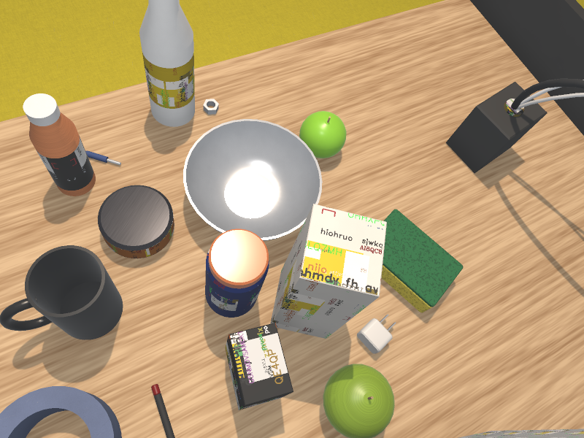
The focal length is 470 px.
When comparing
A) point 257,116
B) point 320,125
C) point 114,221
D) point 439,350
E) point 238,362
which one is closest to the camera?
point 238,362

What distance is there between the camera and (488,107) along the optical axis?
25.07 inches

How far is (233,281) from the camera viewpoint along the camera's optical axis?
0.434m

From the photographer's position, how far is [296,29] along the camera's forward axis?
6.216 ft

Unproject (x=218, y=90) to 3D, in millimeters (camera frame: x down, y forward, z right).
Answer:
(-188, 684, -108)

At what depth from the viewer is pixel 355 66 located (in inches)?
29.63

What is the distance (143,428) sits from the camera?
485mm

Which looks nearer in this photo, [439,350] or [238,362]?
[238,362]

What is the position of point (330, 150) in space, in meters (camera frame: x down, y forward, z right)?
(-0.092, 0.628, 0.052)

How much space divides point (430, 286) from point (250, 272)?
248 mm

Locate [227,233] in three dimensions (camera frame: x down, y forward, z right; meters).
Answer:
(0.014, 0.453, -0.063)

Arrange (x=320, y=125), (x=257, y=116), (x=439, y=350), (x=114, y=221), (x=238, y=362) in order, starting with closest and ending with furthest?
(x=238, y=362) → (x=114, y=221) → (x=439, y=350) → (x=320, y=125) → (x=257, y=116)

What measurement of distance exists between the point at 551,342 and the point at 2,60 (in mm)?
1795

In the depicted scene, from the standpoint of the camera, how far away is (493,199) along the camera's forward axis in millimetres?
688

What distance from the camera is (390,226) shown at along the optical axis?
1.957ft

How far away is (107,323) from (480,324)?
453mm

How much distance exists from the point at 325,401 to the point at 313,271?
179 millimetres

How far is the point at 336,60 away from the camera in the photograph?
29.52 inches

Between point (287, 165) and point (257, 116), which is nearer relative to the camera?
point (287, 165)

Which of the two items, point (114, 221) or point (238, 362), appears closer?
point (238, 362)

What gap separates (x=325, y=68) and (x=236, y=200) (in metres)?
0.280

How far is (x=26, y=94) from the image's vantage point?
1553 mm

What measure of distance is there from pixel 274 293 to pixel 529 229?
0.389 m
